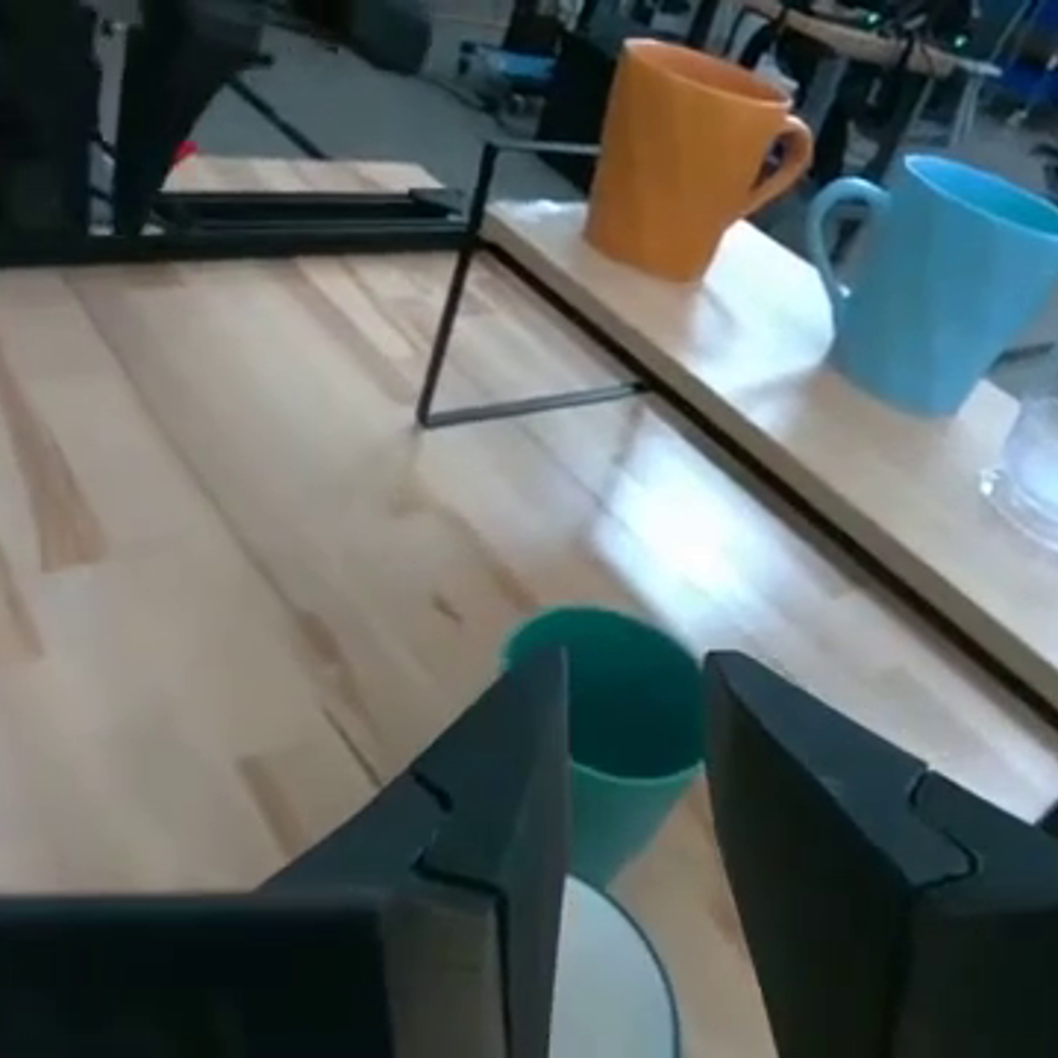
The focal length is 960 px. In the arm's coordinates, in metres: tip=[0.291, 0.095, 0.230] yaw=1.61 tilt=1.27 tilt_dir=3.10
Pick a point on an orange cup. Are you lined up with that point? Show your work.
Orange cup: at (700, 119)
Spot straight below the gripper: below the picture
Offset right in the picture ≈ 0.061 m
Offset up in the picture ≈ 0.397 m
Picture right, in the arm's axes = (cos(yaw), sin(yaw)) = (cos(1.61), sin(1.61)) = (-0.039, 0.999)
Picture up, in the arm's axes = (-sin(yaw), cos(yaw)) = (-0.999, -0.039)
Move = offset right · picture right + offset up · picture up = 0.061 · (-0.039, 0.999) + 0.397 · (-0.999, -0.039) = (-0.399, 0.045) m
New position = tip + move = (0.291, 0.095) + (-0.399, 0.045) = (-0.108, 0.140) m
Distance to move = √((-0.399)² + 0.045²) = 0.402 m
Lined up (within 0.02 m)? 0.402 ≥ 0.02, so no
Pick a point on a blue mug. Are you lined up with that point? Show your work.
Blue mug: at (968, 248)
Spot straight below the gripper: below the picture
Offset right in the picture ≈ 0.177 m
Offset up in the picture ≈ 0.323 m
Picture right, in the arm's axes = (cos(yaw), sin(yaw)) = (cos(1.61), sin(1.61)) = (-0.039, 0.999)
Picture up, in the arm's axes = (-sin(yaw), cos(yaw)) = (-0.999, -0.039)
Move = offset right · picture right + offset up · picture up = 0.177 · (-0.039, 0.999) + 0.323 · (-0.999, -0.039) = (-0.330, 0.164) m
New position = tip + move = (0.291, 0.095) + (-0.330, 0.164) = (-0.039, 0.259) m
Distance to move = √((-0.330)² + 0.164²) = 0.369 m
Lined up (within 0.02 m)? 0.369 ≥ 0.02, so no
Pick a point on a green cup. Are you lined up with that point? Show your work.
Green cup: at (636, 677)
Spot straight below the gripper: below the picture
Offset right in the picture ≈ 0.060 m
Offset up in the picture ≈ 0.171 m
Picture right, in the arm's axes = (cos(yaw), sin(yaw)) = (cos(1.61), sin(1.61)) = (-0.039, 0.999)
Picture up, in the arm's axes = (-sin(yaw), cos(yaw)) = (-0.999, -0.039)
Move = offset right · picture right + offset up · picture up = 0.060 · (-0.039, 0.999) + 0.171 · (-0.999, -0.039) = (-0.173, 0.053) m
New position = tip + move = (0.291, 0.095) + (-0.173, 0.053) = (0.118, 0.148) m
Distance to move = √((-0.173)² + 0.053²) = 0.181 m
Lined up (within 0.02 m)? 0.181 ≥ 0.02, so no
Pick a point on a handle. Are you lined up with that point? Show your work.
Handle: at (850, 189)
Spot straight below the gripper: below the picture
Offset right in the picture ≈ 0.131 m
Offset up in the picture ≈ 0.364 m
Picture right, in the arm's axes = (cos(yaw), sin(yaw)) = (cos(1.61), sin(1.61)) = (-0.039, 0.999)
Picture up, in the arm's axes = (-sin(yaw), cos(yaw)) = (-0.999, -0.039)
Move = offset right · picture right + offset up · picture up = 0.131 · (-0.039, 0.999) + 0.364 · (-0.999, -0.039) = (-0.369, 0.117) m
New position = tip + move = (0.291, 0.095) + (-0.369, 0.117) = (-0.078, 0.212) m
Distance to move = √((-0.369)² + 0.117²) = 0.387 m
Lined up (within 0.02 m)? 0.387 ≥ 0.02, so no
